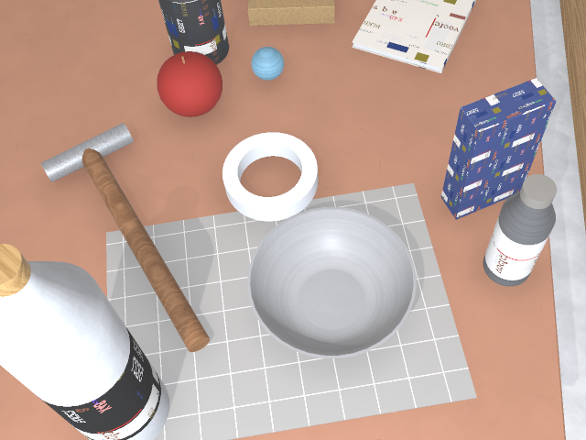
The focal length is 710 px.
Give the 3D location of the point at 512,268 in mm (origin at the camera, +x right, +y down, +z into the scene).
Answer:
(224, 49, 723)

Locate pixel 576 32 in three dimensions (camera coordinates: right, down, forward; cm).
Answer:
(69.5, -45.9, 173.2)

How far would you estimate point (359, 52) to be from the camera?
0.948 meters

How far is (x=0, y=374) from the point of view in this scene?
0.740m

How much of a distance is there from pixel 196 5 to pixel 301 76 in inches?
6.54

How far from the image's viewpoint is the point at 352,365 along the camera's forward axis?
2.365 feet

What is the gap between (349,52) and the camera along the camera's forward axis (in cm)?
94.9

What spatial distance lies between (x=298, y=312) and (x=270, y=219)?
0.121 meters

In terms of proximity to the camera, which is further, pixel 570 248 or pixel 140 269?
pixel 570 248

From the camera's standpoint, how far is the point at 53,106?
931mm

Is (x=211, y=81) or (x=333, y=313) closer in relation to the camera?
(x=333, y=313)

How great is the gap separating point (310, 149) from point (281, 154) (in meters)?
0.042

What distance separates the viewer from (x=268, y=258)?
29.61 inches

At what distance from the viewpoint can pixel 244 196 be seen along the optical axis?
80.7 cm

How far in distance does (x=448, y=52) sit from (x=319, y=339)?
1.418 feet

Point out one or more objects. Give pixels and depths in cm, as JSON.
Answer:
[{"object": "box", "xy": [495, 147], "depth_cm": 70.5}, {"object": "bottle", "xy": [76, 350], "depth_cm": 49.4}, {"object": "ball", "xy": [267, 63], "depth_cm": 89.8}]

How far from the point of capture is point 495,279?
0.755 metres

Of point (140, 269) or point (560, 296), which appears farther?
point (560, 296)
